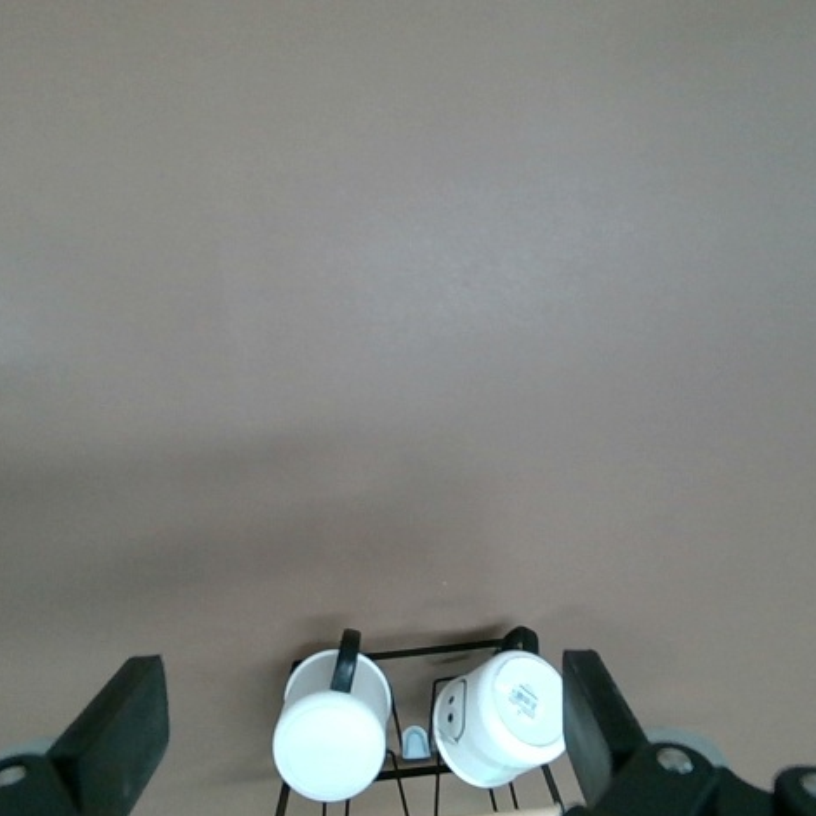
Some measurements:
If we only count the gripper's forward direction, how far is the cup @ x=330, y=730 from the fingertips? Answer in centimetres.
33.6cm
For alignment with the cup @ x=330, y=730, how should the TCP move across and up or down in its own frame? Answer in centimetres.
left 4.9cm; down 22.3cm
